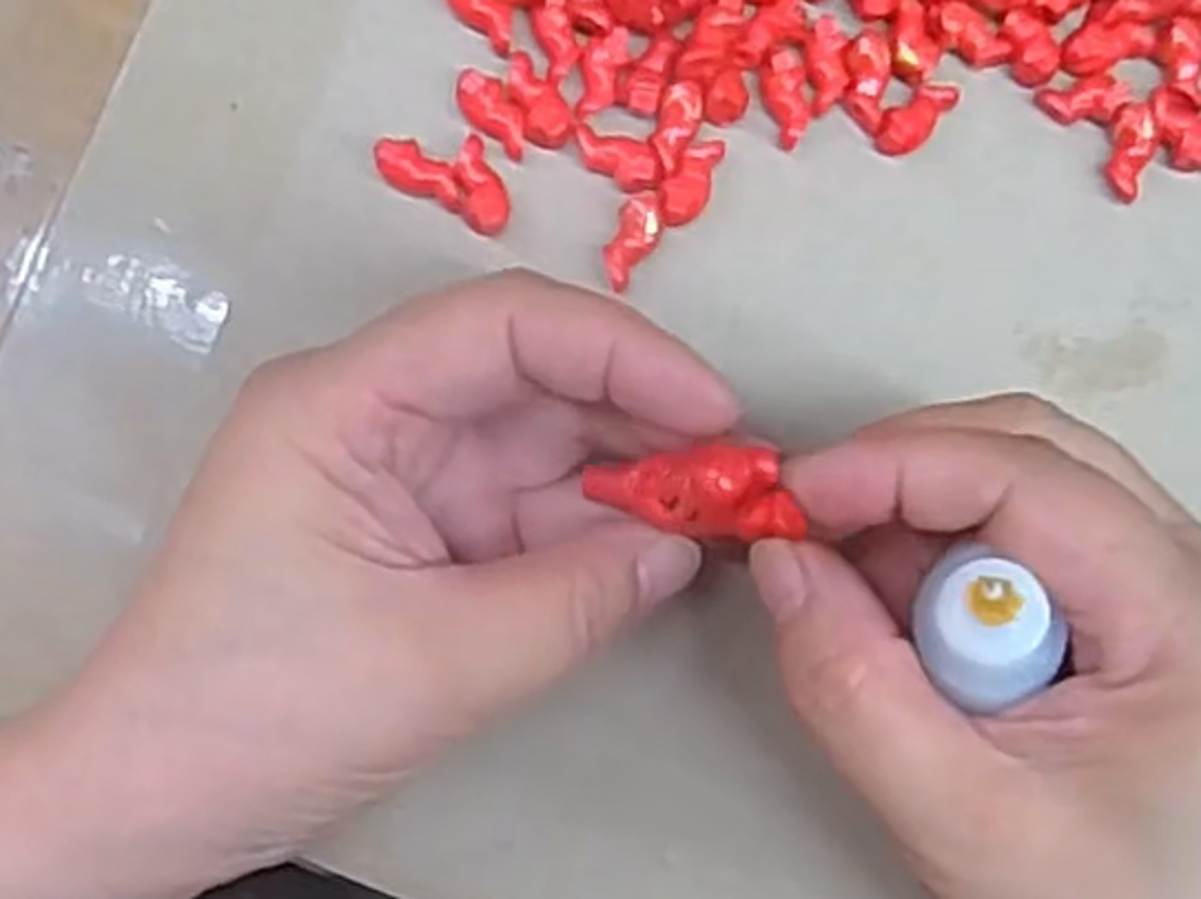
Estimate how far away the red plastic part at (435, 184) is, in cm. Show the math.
Endpoints: (379, 142), (511, 212)
Actual size ≈ 2.9 cm
Size in pixels = √((511 - 379)² + (212 - 142)²) = 149 px
Focal length ≈ 1370 px
Depth = focal length · actual size / size in pixels = 1370 · 2.9 / 149 = 26.7 cm
